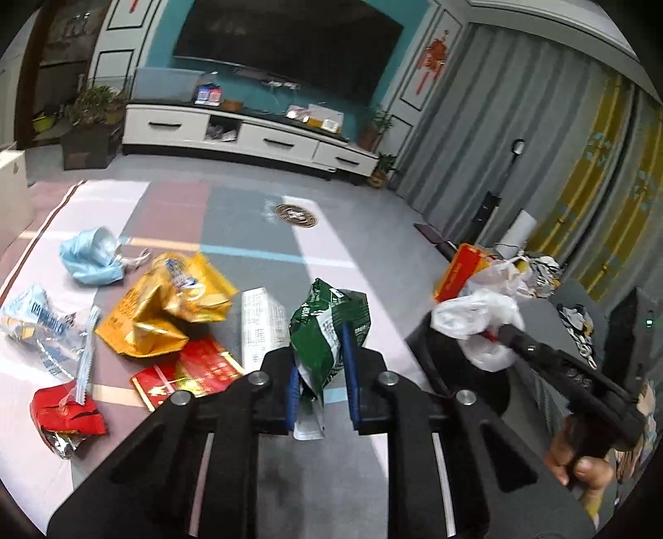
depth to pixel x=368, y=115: 2053 mm
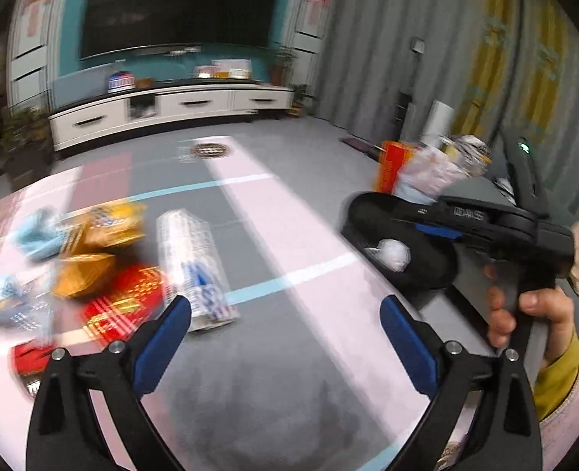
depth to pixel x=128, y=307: 169 mm
